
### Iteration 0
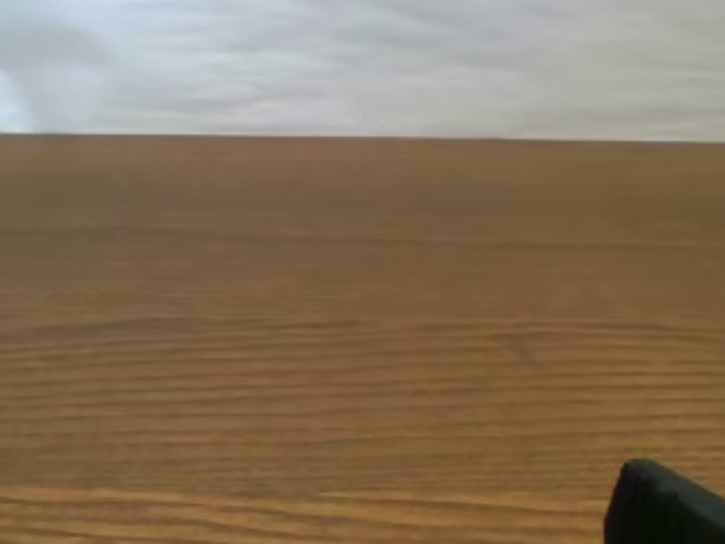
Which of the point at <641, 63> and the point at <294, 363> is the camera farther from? The point at <641, 63>.

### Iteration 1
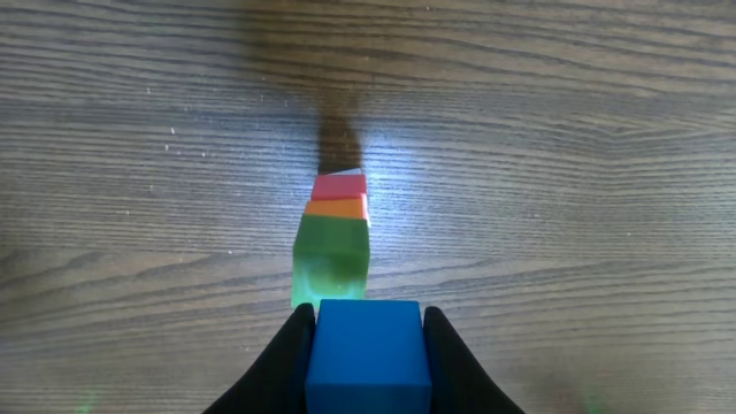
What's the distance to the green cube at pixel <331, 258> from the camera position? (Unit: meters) 0.128 m.
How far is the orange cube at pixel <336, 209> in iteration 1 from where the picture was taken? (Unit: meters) 0.157 m.
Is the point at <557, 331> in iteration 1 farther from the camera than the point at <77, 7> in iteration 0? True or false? False.
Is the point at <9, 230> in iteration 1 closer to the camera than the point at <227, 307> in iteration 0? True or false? True.
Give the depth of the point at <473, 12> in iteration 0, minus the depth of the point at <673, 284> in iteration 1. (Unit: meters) 0.314 m.
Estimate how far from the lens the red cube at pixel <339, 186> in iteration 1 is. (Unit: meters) 0.189 m.
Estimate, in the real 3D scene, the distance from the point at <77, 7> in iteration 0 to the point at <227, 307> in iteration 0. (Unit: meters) 0.298 m.
